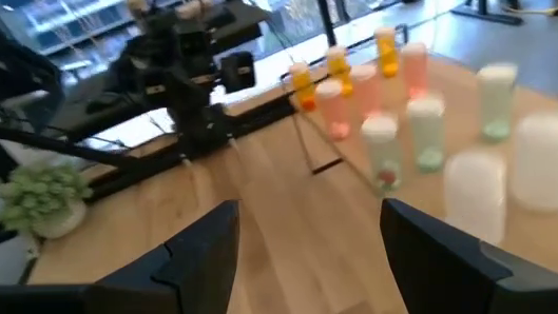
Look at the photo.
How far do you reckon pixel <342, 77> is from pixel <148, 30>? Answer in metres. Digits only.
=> 0.345
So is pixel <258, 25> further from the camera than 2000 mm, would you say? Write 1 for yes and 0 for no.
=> 0
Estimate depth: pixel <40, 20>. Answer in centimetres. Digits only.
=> 308.8
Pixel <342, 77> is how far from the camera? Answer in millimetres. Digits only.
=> 431
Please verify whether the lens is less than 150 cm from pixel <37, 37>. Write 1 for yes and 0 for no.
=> 0
